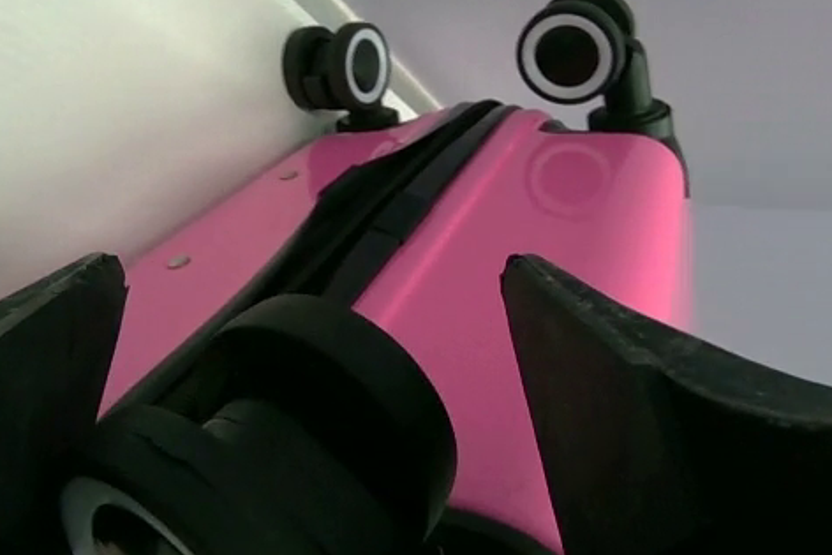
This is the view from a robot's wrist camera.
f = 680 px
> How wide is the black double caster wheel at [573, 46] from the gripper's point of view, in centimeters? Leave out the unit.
6.6
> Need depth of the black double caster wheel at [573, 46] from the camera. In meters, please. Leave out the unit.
0.352
